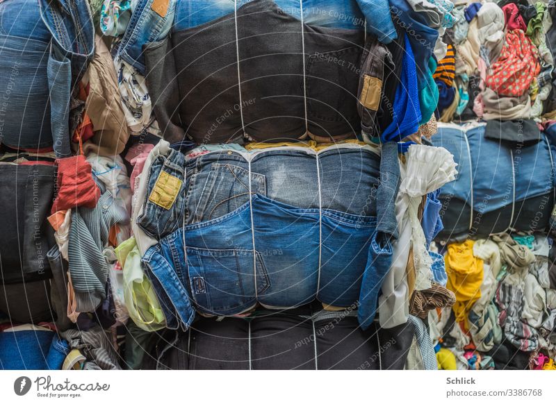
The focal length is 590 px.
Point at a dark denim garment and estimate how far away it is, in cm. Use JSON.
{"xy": [283, 344], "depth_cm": 131.0}
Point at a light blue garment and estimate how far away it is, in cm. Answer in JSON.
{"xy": [274, 234], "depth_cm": 124.0}
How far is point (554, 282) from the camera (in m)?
1.555
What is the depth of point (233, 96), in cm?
126.3
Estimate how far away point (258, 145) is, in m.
1.336
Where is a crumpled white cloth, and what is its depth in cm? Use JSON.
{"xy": [410, 228], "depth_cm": 124.1}
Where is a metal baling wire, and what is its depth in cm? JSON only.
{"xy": [470, 177], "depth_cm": 148.6}
